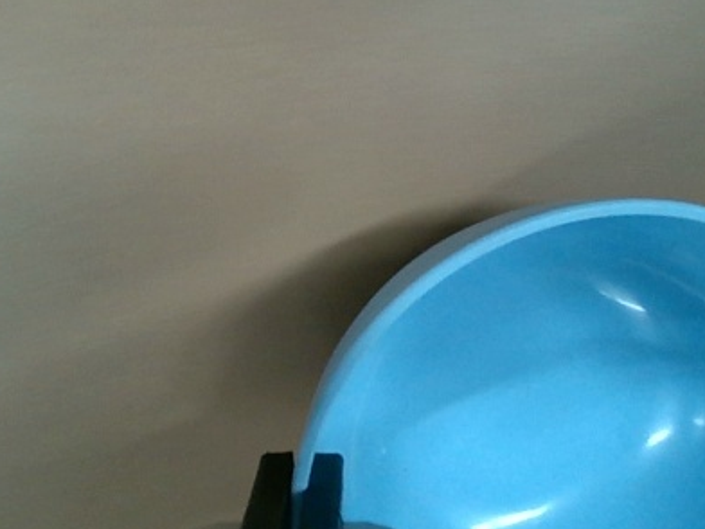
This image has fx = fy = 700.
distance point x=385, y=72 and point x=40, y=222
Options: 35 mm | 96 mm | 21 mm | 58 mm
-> 96 mm
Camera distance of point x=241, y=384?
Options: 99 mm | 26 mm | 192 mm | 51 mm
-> 192 mm
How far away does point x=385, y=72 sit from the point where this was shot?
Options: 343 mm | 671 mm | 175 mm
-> 175 mm
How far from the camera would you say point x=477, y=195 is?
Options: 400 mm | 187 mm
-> 187 mm
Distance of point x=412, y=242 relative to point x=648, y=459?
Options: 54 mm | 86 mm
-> 86 mm
